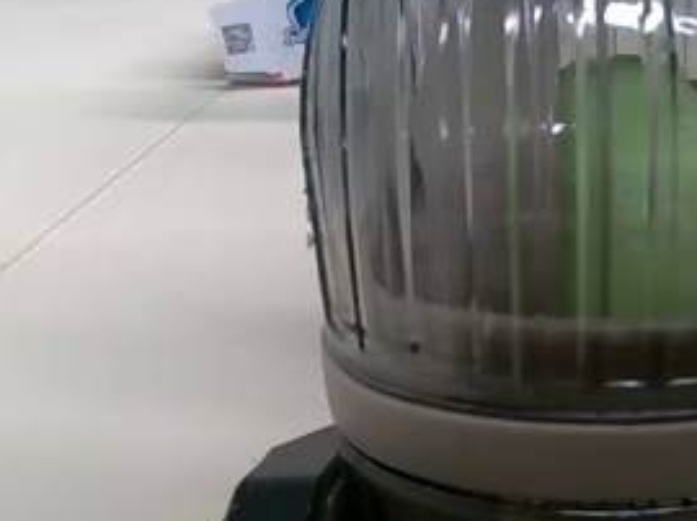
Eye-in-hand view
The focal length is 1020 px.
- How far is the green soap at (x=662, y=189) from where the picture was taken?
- 6.0 cm
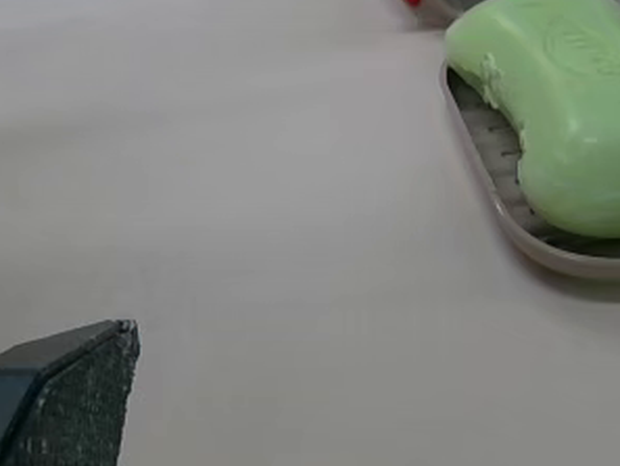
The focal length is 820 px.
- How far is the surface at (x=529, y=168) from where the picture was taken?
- 17.3 cm
